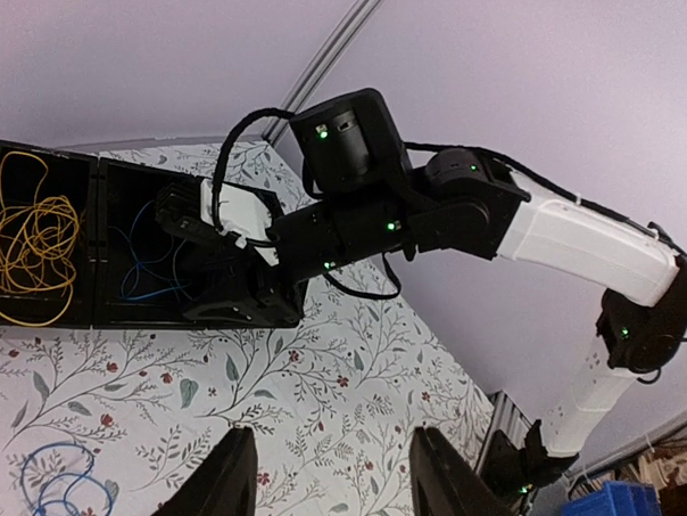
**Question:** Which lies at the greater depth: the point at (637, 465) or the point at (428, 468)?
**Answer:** The point at (637, 465) is the farther one.

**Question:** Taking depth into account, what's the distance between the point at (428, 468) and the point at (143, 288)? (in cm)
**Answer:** Looks like 38.2 centimeters.

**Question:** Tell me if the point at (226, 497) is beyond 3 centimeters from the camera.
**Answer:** yes

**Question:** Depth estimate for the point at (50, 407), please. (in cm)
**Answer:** Its depth is about 24.8 centimeters.

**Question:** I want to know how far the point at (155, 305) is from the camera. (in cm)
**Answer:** Maybe 33.5 centimeters.

